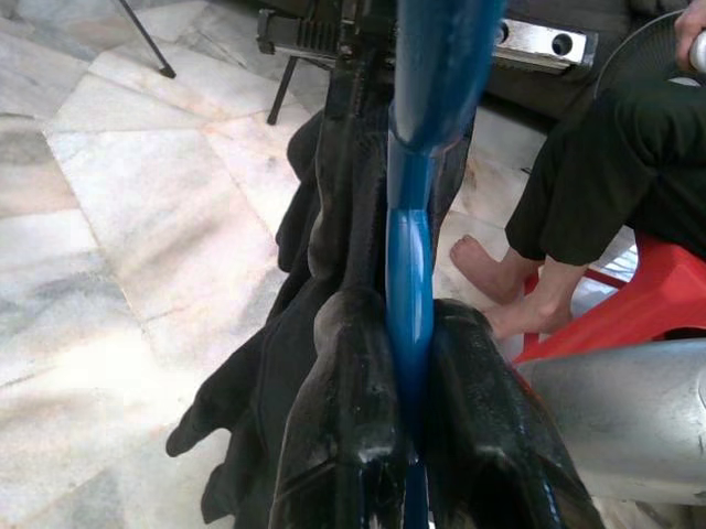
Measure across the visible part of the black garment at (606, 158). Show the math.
Real size: about 24.0 cm
Edges: (606, 93), (606, 247)
Size in pixels = 247 - 93 = 154 px
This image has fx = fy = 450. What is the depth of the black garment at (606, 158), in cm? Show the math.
Distance from the camera = focal length * real size / size in pixels = 450 * 24.0 / 154 = 70.1 cm
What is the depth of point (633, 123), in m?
0.614
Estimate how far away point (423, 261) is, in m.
0.076
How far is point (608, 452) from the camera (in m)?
0.258
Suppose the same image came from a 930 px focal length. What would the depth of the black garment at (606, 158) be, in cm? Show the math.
Distance from the camera = focal length * real size / size in pixels = 930 * 24.0 / 154 = 144.9 cm
